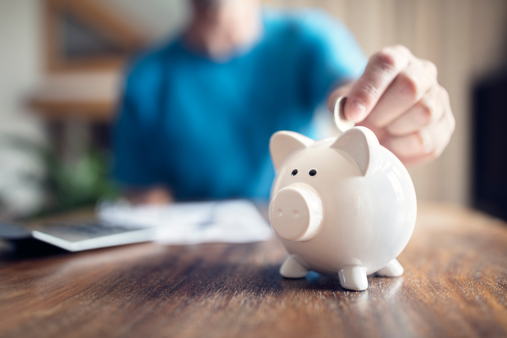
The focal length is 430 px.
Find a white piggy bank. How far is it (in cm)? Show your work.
Pixel: (340, 206)
Edges: (296, 133), (383, 275)
Apparent size = sqrt((383 - 296)^2 + (275 - 133)^2) = 167 px
Real size: about 10.9 cm
Distance from the camera = focal length * real size / apparent size = 430 * 10.9 / 167 = 28.1 cm
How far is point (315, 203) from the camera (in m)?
0.27
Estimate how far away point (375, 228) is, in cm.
27.5
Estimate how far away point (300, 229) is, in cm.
27.1
